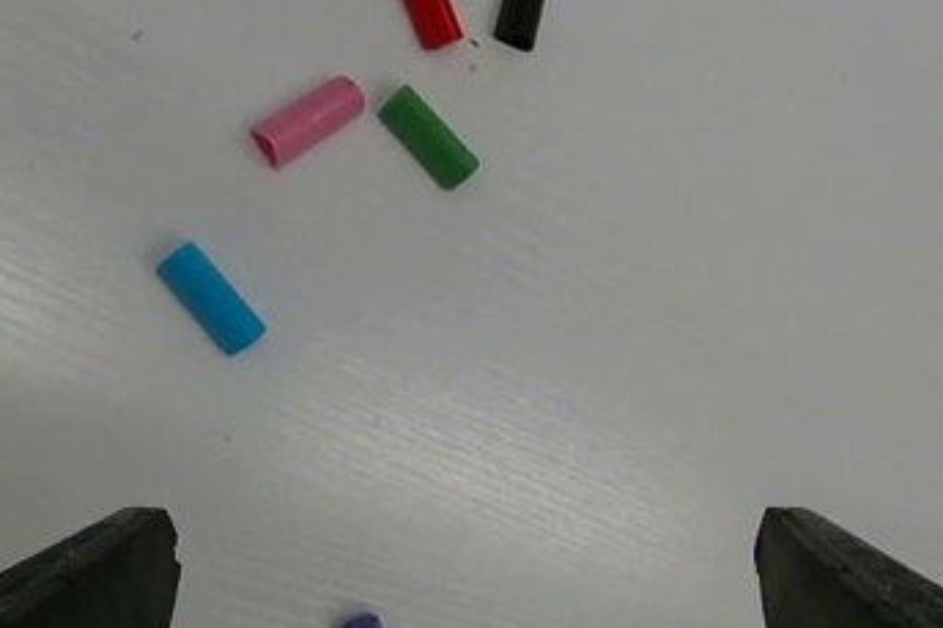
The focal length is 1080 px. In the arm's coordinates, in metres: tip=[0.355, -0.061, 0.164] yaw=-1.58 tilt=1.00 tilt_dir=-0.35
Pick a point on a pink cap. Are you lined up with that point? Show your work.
Pink cap: at (330, 105)
Where the gripper would land if it went straight down: (229, 487)
Error right in the picture ≈ 0.024 m
Error up in the picture ≈ 0.101 m
Picture right, in the arm's axes = (cos(yaw), sin(yaw)) = (cos(-1.58), sin(-1.58)) = (-0.009, -1.000)
Picture up, in the arm's axes = (-sin(yaw), cos(yaw)) = (1.000, -0.009)
Move = error right × picture right + error up × picture up = 0.024 × (-0.009, -1.000) + 0.101 × (1.000, -0.009) = (0.101, -0.025) m
Target = tip + move = (0.355, -0.061) + (0.101, -0.025) = (0.456, -0.086) m
Length of the move = √(0.101² + (-0.025)²) = 0.104 m
Lined up (within 0.02 m)? 0.104 ≥ 0.02, so no
